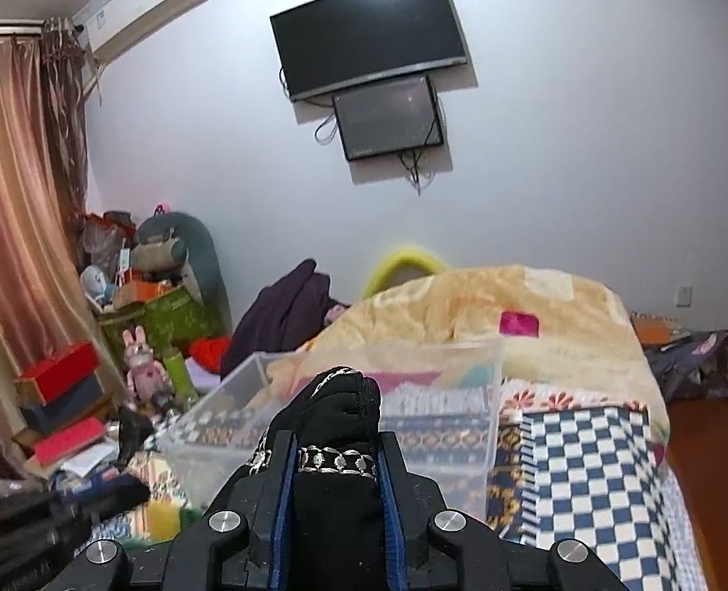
How far into the scene is point column 385, row 95, counting from the camera in millimetres? No need to be exact.
Around 1448 mm
What's the depth to point column 275, row 493 in millimetres? No need to be exact.
Around 83 mm
What's nearer the camera in this picture, the black pouch @ column 337, row 542 or point column 573, row 278?
The black pouch @ column 337, row 542
the depth at point column 128, row 35 in millimetres? No need to be exact.
Around 1589 mm
Distance between the black pouch @ column 337, row 542 and point column 536, row 55 please
Use millimetres. No need to be exact.
Around 1742 mm
How far into the scene is point column 536, row 55, counting from the camera in millimetres? No need to be exact.
Around 1303 mm
distance from camera to point column 607, row 509 in millimetres? No need to be exact.
Around 219 mm
Tell me how far into the scene point column 659, row 509 sits, measured from the camera. Use millimetres. No need to be exact.
Around 211 mm
